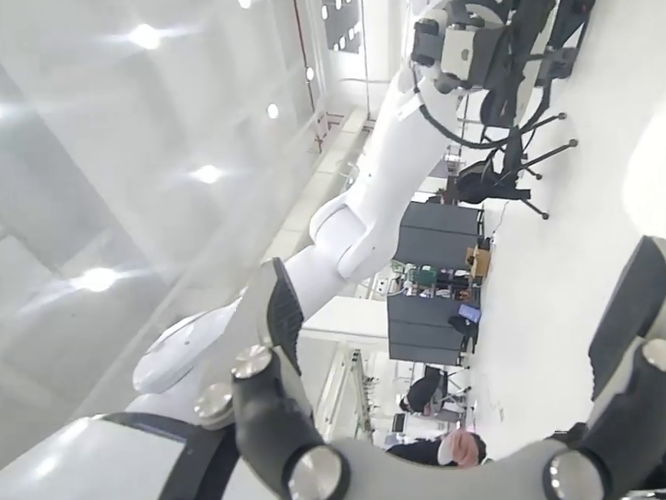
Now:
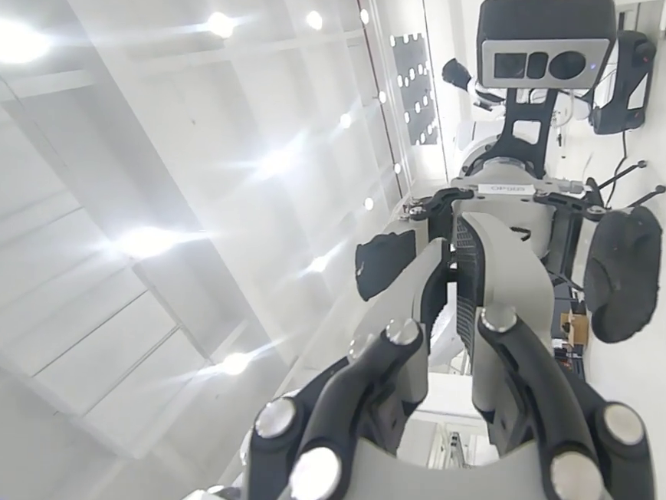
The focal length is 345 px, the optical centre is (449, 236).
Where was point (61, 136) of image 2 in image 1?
out of view
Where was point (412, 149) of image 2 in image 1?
[329, 54]
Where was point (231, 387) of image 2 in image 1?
[93, 305]
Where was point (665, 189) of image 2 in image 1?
[577, 143]
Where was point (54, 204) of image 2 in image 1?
out of view
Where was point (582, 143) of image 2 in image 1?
hidden
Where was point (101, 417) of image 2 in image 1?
out of view
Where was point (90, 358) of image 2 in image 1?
out of view
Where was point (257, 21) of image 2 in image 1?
out of view
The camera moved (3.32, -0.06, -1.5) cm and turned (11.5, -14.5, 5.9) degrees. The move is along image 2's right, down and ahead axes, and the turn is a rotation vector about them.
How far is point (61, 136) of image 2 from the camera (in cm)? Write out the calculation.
Match in image 1: out of view, so can't triangulate
Depth: about 343.6 cm
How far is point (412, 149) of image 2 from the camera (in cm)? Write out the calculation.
Match in image 1: (329, 54)
Lens distortion: small
With the camera's turn undone = (329, 54) rotated by (-11.5, 14.5, -5.9) degrees = (414, 149)
Parallax in x = 414 - 412 = 2 px, too small to triangulate
Depth: about 841.7 cm
